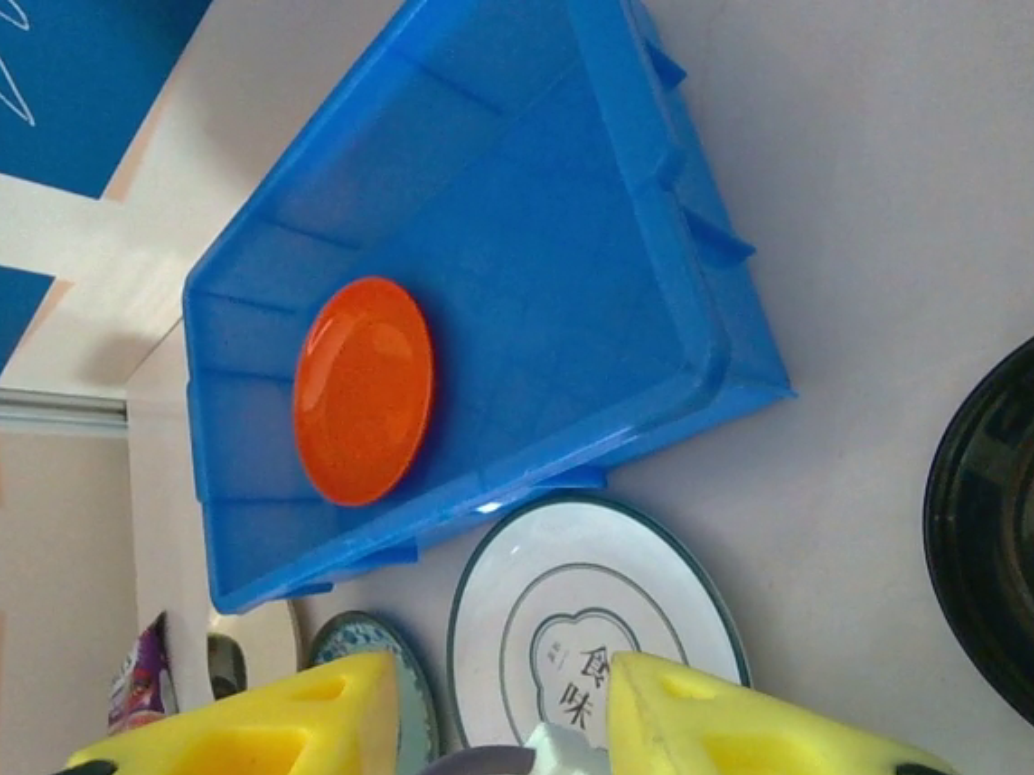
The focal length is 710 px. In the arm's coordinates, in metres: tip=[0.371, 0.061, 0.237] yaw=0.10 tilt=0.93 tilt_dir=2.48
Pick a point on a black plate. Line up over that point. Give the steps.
Black plate: pixel (1000, 488)
Spot straight below the gripper: (926, 586)
Error right in the image: about 0.022 m
Error up in the image: about 0.033 m
Image right, in the arm's axes = (cos(yaw), sin(yaw)) = (cos(0.10), sin(0.10)) = (0.995, 0.100)
Image up, in the arm's axes = (-sin(yaw), cos(yaw)) = (-0.100, 0.995)
Move = error right * image right + error up * image up = 0.022 * (0.995, 0.100) + 0.033 * (-0.100, 0.995) = (0.019, 0.035) m
Goal = tip + move = (0.371, 0.061) + (0.019, 0.035) = (0.390, 0.096) m
Length of the move = sqrt(0.019^2 + 0.035^2) = 0.040 m
Already lined up (within 0.02 m)? 0.040 >= 0.02, so no
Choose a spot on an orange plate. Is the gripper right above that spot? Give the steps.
Orange plate: pixel (362, 396)
Spot straight below the gripper: (926, 586)
Error right in the image: about -0.332 m
Error up in the image: about 0.105 m
Image right, in the arm's axes = (cos(yaw), sin(yaw)) = (cos(0.10), sin(0.10)) = (0.995, 0.100)
Image up, in the arm's axes = (-sin(yaw), cos(yaw)) = (-0.100, 0.995)
Move = error right * image right + error up * image up = -0.332 * (0.995, 0.100) + 0.105 * (-0.100, 0.995) = (-0.341, 0.071) m
Goal = tip + move = (0.371, 0.061) + (-0.341, 0.071) = (0.030, 0.132) m
Length of the move = sqrt((-0.341)^2 + 0.071^2) = 0.348 m
Lined up (within 0.02 m)? 0.348 >= 0.02, so no
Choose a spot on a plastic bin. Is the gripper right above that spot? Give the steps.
Plastic bin: pixel (503, 161)
Spot straight below the gripper: (926, 586)
Error right in the image: about -0.206 m
Error up in the image: about 0.231 m
Image right, in the arm's axes = (cos(yaw), sin(yaw)) = (cos(0.10), sin(0.10)) = (0.995, 0.100)
Image up, in the arm's axes = (-sin(yaw), cos(yaw)) = (-0.100, 0.995)
Move = error right * image right + error up * image up = -0.206 * (0.995, 0.100) + 0.231 * (-0.100, 0.995) = (-0.228, 0.209) m
Goal = tip + move = (0.371, 0.061) + (-0.228, 0.209) = (0.143, 0.270) m
Length of the move = sqrt((-0.228)^2 + 0.209^2) = 0.309 m
Lined up (within 0.02 m)? 0.309 >= 0.02, so no
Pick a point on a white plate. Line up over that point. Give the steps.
White plate: pixel (575, 582)
Spot straight below the gripper: (926, 586)
Error right in the image: about -0.160 m
Error up in the image: about -0.009 m
Image right, in the arm's axes = (cos(yaw), sin(yaw)) = (cos(0.10), sin(0.10)) = (0.995, 0.100)
Image up, in the arm's axes = (-sin(yaw), cos(yaw)) = (-0.100, 0.995)
Move = error right * image right + error up * image up = -0.160 * (0.995, 0.100) + (-0.009) * (-0.100, 0.995) = (-0.158, -0.025) m
Goal = tip + move = (0.371, 0.061) + (-0.158, -0.025) = (0.213, 0.036) m
Length of the move = sqrt((-0.158)^2 + (-0.025)^2) = 0.160 m
Already lined up (within 0.02 m)? 0.160 >= 0.02, so no
